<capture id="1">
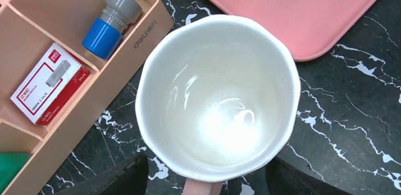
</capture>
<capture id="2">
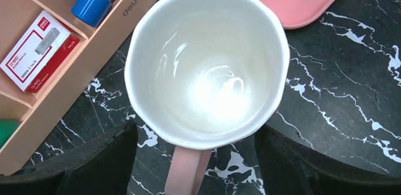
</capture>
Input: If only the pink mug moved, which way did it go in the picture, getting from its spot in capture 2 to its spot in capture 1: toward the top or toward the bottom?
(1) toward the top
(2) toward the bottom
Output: (2) toward the bottom
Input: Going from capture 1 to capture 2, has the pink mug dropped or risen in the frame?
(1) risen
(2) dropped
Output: (1) risen
